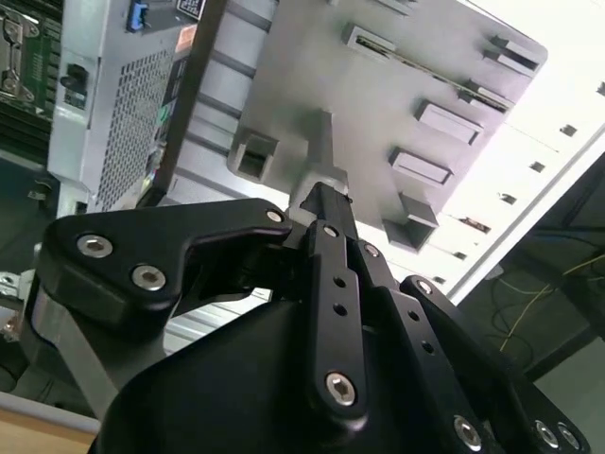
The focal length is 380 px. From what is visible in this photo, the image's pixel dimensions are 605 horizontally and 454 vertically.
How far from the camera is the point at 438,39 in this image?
29.6 centimetres

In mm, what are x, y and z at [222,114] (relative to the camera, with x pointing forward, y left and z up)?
(343, 72, 100)

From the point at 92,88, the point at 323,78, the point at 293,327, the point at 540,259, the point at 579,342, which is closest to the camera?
the point at 293,327

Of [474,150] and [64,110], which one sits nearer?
[64,110]

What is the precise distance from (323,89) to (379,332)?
0.872 ft

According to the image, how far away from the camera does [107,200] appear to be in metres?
0.252

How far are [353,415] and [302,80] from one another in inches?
11.80

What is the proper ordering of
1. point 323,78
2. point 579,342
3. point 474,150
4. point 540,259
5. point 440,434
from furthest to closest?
point 579,342, point 540,259, point 474,150, point 323,78, point 440,434

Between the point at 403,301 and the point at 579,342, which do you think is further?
the point at 579,342

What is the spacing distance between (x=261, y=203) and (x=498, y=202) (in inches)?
13.18

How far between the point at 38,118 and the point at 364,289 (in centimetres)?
35.4

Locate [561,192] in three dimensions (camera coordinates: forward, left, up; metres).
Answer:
(0.369, -0.259, 0.032)

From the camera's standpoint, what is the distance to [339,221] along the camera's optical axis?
0.482ft

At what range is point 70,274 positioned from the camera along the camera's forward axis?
0.068m

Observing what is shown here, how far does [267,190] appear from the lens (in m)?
0.382

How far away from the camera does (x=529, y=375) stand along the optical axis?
1.717 metres

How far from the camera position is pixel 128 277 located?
0.234ft

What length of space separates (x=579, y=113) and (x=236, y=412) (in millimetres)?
396

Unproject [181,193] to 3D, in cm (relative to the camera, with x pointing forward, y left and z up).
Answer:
(38.7, 12.4, 3.2)

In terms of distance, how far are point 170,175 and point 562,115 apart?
1.196 feet

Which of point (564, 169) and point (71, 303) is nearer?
point (71, 303)

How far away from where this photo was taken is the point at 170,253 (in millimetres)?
83

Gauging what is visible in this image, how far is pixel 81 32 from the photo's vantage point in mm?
156
